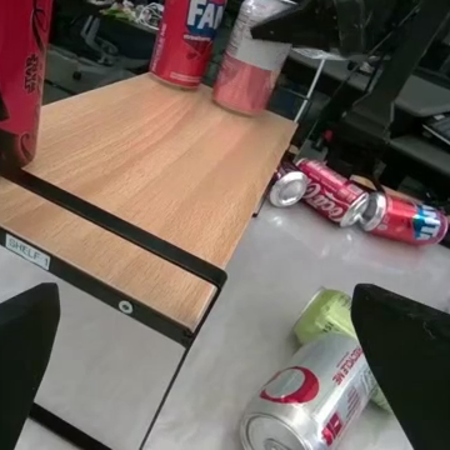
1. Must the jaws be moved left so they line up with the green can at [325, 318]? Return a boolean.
false
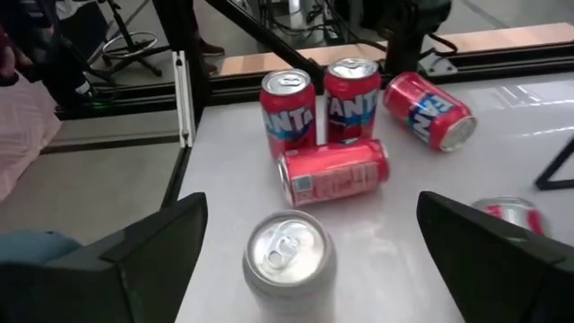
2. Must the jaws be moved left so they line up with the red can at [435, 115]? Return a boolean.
false
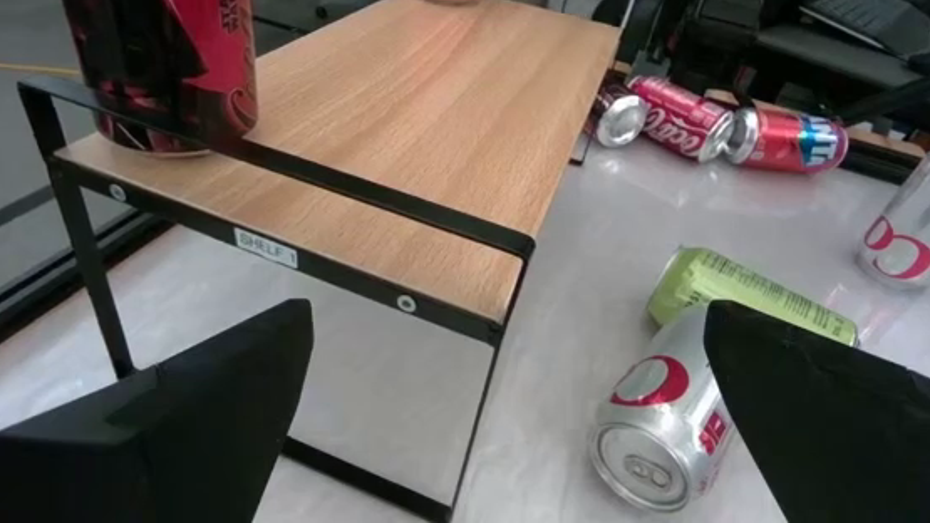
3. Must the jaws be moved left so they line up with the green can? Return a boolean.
false
